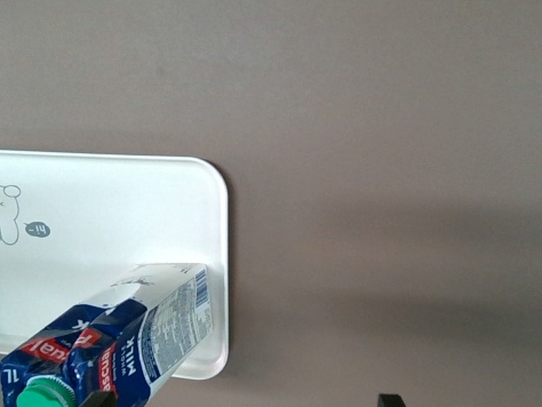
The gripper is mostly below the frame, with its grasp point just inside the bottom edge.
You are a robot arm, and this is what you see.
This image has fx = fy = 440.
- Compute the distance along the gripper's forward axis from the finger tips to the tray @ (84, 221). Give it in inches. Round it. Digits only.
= 11
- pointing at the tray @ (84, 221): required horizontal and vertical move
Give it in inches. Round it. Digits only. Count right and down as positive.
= -7, -2
